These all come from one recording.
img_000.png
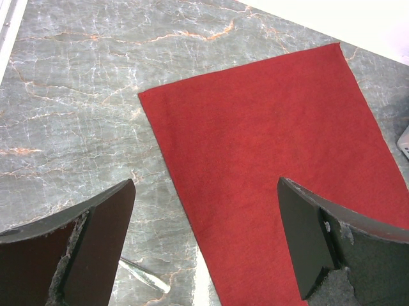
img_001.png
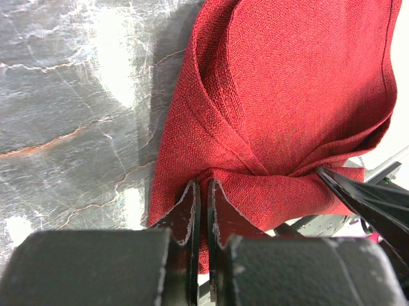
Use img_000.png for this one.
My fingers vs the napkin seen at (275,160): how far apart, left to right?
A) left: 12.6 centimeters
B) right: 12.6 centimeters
B)
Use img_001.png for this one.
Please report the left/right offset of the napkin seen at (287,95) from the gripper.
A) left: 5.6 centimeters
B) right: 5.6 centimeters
B)
